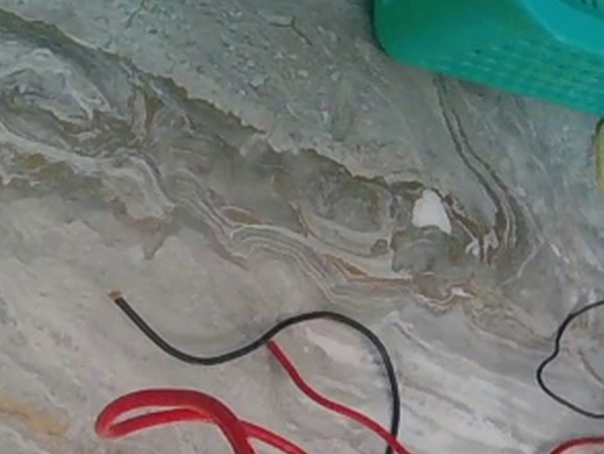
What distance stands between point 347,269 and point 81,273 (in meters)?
0.11

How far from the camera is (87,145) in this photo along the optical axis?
0.924 feet

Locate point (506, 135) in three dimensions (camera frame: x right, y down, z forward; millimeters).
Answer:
(94, -42, 396)

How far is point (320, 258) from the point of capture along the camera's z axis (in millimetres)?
326

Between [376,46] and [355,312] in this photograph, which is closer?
[355,312]

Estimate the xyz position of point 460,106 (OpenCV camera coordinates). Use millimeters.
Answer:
(71, -54, 383)

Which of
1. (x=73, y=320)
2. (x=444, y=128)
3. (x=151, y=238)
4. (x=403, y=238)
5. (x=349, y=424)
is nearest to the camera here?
(x=73, y=320)

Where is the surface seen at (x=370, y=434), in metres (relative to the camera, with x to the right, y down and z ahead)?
(0.027, 0.083, 0.323)

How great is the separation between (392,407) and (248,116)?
0.429 feet

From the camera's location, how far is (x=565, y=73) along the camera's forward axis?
342mm

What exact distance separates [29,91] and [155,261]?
0.238ft

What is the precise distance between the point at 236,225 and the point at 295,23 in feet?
0.30

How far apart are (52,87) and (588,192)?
27.0 cm

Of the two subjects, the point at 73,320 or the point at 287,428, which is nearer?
the point at 73,320

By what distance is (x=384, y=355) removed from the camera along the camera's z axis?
0.33 meters

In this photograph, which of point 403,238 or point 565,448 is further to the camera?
point 565,448

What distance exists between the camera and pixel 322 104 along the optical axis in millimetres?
341

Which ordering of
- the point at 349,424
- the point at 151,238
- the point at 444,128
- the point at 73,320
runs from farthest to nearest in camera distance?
the point at 444,128 → the point at 349,424 → the point at 151,238 → the point at 73,320

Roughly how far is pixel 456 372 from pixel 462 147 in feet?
0.33

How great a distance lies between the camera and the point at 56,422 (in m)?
0.26

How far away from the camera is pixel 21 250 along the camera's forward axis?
26.2 cm

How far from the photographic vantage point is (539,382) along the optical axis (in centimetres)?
37.8

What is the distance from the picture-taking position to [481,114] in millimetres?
389
